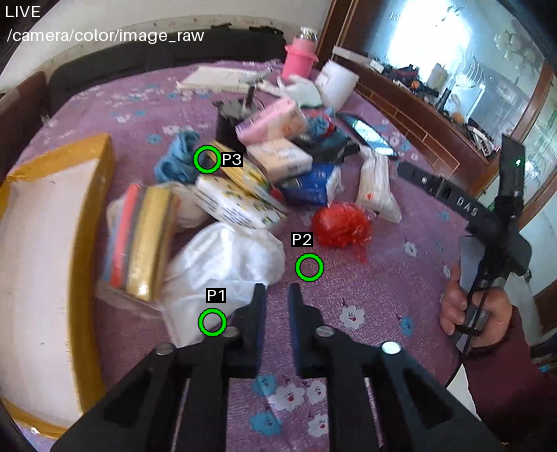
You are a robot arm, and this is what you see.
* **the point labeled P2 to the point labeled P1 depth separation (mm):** 58
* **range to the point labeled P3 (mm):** 202
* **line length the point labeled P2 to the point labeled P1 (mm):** 98
